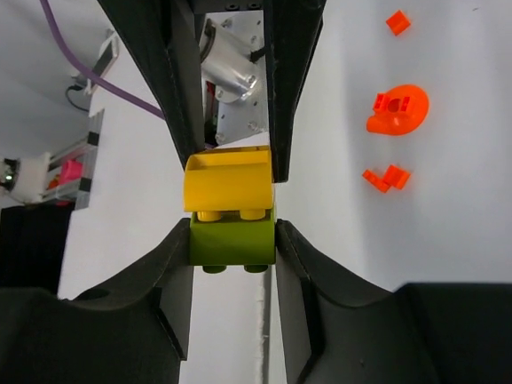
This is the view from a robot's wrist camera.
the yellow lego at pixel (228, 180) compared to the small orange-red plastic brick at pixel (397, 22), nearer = yellow lego
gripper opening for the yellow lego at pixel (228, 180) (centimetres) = 3
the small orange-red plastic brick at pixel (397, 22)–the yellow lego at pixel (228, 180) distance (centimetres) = 29
